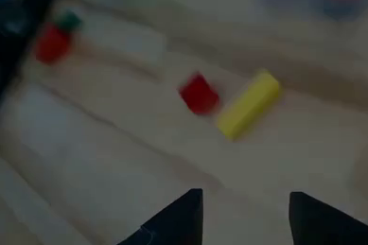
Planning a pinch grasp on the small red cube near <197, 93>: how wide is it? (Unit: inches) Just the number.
1.7
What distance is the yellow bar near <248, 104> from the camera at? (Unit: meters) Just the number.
0.303
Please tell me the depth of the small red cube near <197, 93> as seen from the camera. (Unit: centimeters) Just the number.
32.3
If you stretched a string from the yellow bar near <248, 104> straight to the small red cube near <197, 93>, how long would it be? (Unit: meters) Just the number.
0.057
